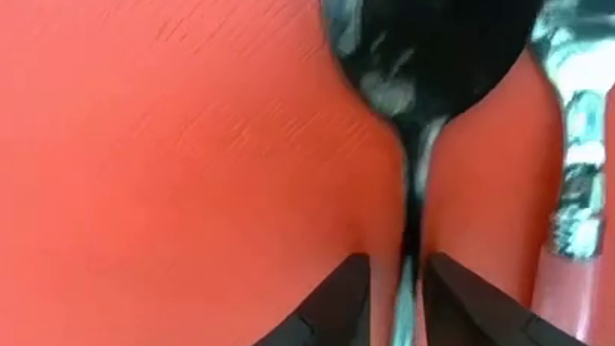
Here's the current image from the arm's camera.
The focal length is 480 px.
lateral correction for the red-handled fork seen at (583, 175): right
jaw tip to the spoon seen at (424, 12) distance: 6 centimetres
